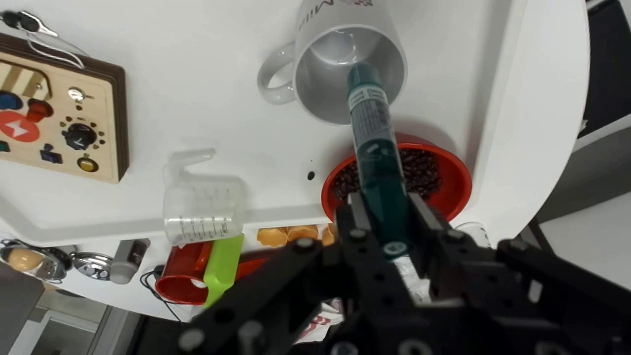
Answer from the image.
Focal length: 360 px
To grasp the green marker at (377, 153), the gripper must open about 0.02 m.
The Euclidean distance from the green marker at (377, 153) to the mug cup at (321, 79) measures 0.17 m.
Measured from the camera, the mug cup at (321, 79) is 0.32 m away.
